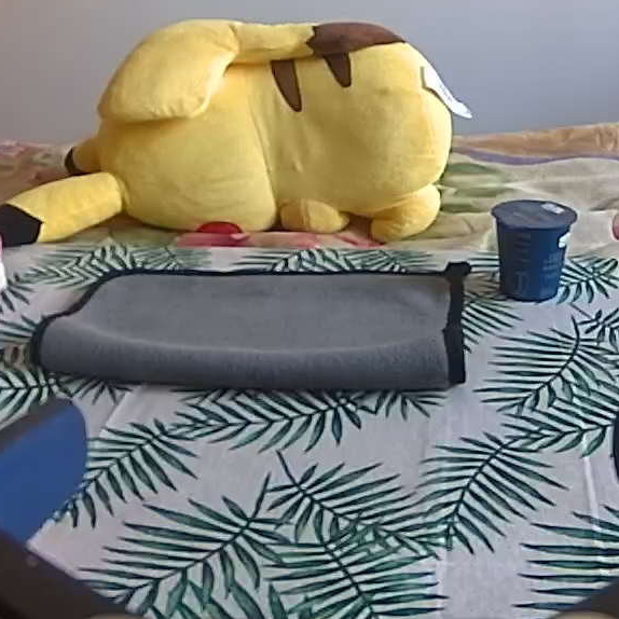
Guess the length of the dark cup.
about 7.9cm
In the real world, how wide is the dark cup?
about 5.2cm
